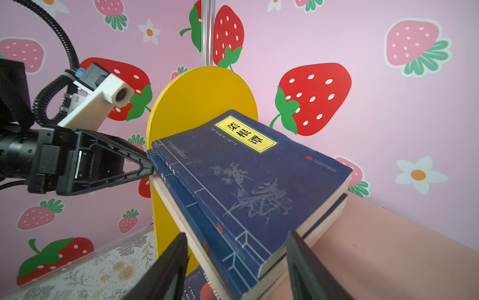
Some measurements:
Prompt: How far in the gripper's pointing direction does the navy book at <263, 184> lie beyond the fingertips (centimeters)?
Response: 4.8

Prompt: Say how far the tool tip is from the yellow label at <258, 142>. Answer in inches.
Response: 4.5

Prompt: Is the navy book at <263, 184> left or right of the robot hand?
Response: right

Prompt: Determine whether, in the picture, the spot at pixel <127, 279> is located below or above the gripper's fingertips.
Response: below

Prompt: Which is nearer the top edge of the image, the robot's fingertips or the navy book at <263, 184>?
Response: the navy book at <263, 184>

